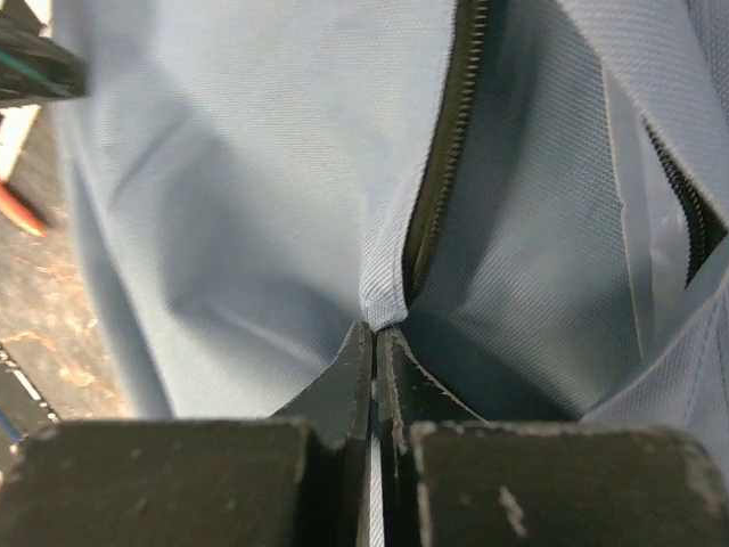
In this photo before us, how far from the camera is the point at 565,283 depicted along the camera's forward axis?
141 millimetres

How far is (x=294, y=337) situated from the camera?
0.579 ft

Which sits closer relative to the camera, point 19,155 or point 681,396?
point 681,396

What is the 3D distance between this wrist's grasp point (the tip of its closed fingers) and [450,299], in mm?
25

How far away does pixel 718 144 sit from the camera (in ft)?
0.364

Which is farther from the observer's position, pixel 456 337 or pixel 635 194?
pixel 456 337

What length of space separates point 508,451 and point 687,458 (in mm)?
12

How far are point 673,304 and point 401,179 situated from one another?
0.084 metres

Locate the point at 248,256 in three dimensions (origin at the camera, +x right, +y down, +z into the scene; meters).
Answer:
(-0.042, -0.006, 0.181)

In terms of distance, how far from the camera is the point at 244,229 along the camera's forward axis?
0.180m

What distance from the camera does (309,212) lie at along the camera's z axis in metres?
0.169

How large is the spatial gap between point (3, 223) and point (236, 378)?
0.288 m

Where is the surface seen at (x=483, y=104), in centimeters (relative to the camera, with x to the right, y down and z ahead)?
(3.4, -4.8, 13.9)

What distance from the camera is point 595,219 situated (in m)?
0.135

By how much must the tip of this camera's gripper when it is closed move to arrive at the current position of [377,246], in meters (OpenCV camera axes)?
(0.000, -0.025, 0.001)

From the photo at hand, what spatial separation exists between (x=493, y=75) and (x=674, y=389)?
0.337ft

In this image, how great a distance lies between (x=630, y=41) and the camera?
0.343 ft

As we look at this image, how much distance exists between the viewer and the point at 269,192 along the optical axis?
173 mm

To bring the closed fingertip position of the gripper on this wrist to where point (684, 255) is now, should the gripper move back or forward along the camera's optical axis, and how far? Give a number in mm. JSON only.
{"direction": "back", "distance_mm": 21}

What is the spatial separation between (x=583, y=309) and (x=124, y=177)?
0.166m

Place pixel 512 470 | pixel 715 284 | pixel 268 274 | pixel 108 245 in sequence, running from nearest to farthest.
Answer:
pixel 512 470 < pixel 715 284 < pixel 268 274 < pixel 108 245

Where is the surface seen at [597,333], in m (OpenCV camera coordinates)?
(0.069, 0.018, 0.142)

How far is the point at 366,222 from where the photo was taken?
0.156 metres

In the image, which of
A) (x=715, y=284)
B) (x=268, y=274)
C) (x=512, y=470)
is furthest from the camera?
(x=268, y=274)

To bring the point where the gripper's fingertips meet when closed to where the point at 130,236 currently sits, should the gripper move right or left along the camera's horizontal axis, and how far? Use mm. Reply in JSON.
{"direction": "left", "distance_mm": 93}

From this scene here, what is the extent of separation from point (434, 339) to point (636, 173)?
0.245 ft

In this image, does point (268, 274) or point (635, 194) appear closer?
point (635, 194)
